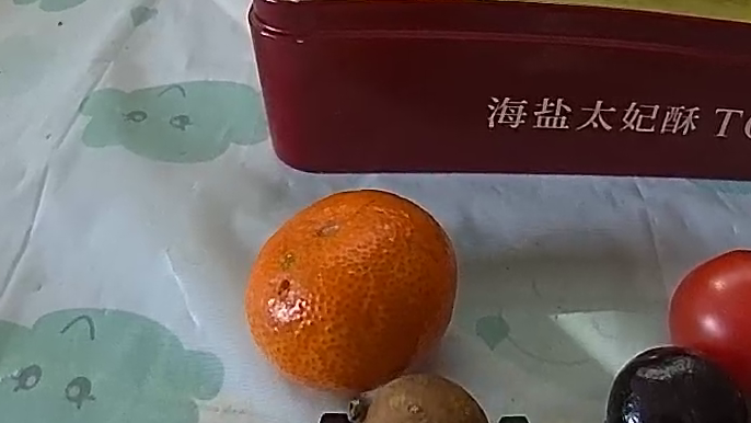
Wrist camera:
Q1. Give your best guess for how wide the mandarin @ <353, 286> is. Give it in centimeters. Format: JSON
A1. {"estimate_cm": 4.1}

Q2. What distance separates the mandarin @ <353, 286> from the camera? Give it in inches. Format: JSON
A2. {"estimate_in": 4.7}

